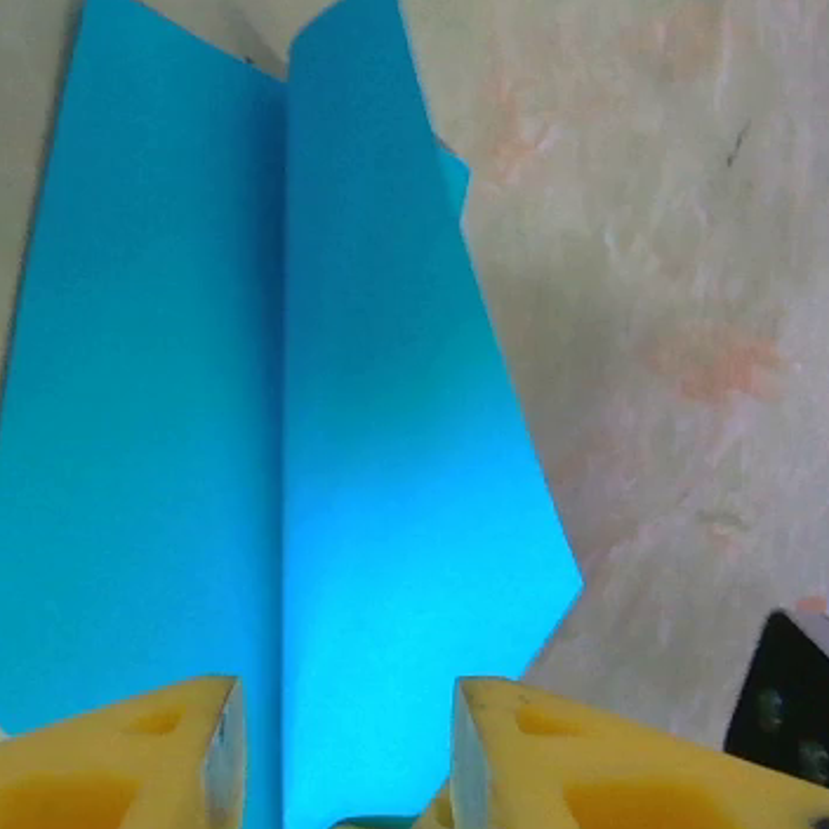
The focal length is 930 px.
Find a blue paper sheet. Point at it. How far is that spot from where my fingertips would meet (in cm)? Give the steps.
Where the fingertips would meet: pixel (347, 663), depth ≈ 9.5 cm
Blue paper sheet: pixel (208, 199), depth ≈ 15.1 cm
Ahead = object depth − fingertip depth = 15.1 − 9.5 = 5.6 cm
Right of the fingertips ≈ -2.2 cm
Down from the fingertips ≈ -5.8 cm
Straight-line distance = √(ahead² + right² + down²) = √(5.6² + (-2.2)² + (-5.8)²) = 8.4 cm
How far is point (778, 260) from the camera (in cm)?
40.4
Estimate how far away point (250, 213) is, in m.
0.16
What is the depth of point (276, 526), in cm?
17.3
